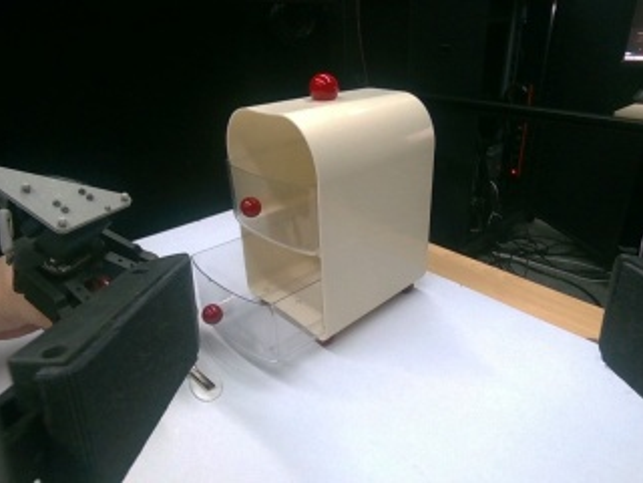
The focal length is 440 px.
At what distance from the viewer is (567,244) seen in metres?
1.979

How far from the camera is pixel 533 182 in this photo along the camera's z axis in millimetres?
2076

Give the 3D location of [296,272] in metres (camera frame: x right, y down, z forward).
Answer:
(-0.022, 0.029, 0.407)

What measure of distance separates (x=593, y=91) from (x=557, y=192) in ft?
1.482

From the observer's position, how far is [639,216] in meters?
1.618

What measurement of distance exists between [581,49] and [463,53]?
614mm

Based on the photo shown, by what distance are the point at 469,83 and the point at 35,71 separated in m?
1.286

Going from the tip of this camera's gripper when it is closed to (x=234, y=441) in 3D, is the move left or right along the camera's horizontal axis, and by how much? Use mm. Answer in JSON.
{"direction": "left", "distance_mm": 78}

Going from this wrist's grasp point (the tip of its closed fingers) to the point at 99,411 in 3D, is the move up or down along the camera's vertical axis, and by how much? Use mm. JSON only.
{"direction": "down", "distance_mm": 17}

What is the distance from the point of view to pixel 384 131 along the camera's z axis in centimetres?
36.7

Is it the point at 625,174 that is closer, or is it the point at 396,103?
the point at 396,103

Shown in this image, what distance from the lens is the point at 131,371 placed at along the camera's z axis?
0.070 meters

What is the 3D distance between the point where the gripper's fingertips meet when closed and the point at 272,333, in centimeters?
26.1

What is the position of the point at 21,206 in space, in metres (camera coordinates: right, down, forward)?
(-0.200, -0.024, 0.304)

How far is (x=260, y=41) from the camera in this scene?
1153mm

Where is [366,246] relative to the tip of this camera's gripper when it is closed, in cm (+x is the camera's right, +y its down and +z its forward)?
(2.5, -0.2, 27.7)

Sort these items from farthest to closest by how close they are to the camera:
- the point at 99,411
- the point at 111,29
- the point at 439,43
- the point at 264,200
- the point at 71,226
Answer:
the point at 439,43
the point at 111,29
the point at 264,200
the point at 71,226
the point at 99,411

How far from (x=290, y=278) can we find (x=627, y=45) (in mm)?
1460

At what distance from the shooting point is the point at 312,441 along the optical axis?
31.4cm

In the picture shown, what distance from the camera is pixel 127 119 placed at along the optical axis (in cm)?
97.9

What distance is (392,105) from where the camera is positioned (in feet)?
1.252

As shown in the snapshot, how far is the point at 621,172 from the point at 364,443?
1.775 metres

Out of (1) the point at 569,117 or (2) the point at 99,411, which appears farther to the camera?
(1) the point at 569,117

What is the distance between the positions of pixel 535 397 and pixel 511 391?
0.060 feet

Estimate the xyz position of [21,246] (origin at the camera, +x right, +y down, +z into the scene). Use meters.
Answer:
(-0.223, 0.004, 0.338)

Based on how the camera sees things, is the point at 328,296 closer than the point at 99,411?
No

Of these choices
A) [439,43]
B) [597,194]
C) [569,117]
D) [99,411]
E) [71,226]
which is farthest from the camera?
[597,194]
